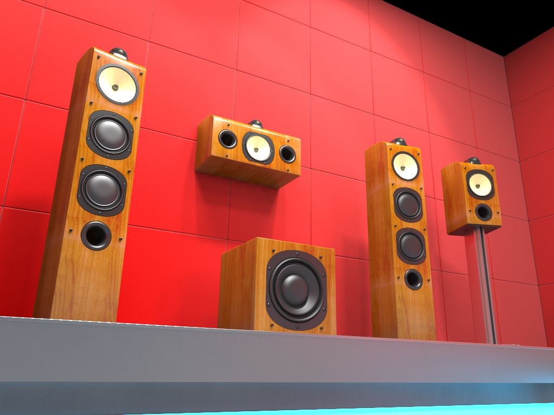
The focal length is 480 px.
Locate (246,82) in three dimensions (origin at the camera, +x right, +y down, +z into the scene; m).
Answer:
(-0.17, -0.72, 2.75)

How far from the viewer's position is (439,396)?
81.0 inches

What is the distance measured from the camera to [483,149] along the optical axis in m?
3.68

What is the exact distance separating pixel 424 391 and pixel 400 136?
1.77 metres

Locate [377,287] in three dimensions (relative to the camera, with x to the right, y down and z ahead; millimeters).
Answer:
(495, 391, 2353)

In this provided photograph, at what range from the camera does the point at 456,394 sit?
211 cm

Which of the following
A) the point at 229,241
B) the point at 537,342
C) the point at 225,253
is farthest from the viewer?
the point at 537,342

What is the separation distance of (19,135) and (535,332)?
345 centimetres

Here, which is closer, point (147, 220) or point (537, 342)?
point (147, 220)

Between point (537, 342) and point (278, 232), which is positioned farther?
point (537, 342)

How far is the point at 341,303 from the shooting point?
2656 mm

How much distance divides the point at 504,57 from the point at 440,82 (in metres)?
0.99

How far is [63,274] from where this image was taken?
4.90ft

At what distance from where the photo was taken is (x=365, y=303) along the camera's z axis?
2.74 m

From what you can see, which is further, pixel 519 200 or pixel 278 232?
pixel 519 200

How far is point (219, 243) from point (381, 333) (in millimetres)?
894

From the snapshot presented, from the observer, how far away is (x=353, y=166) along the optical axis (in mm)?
2977

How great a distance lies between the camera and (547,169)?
3645 mm

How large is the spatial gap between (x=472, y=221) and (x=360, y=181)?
0.70 meters

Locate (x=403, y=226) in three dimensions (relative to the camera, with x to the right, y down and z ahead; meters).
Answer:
(0.61, 0.09, 2.32)

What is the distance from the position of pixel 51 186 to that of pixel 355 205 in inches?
65.7

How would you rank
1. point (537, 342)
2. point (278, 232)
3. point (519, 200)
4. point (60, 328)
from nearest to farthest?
point (60, 328) → point (278, 232) → point (537, 342) → point (519, 200)

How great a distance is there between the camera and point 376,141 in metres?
3.14
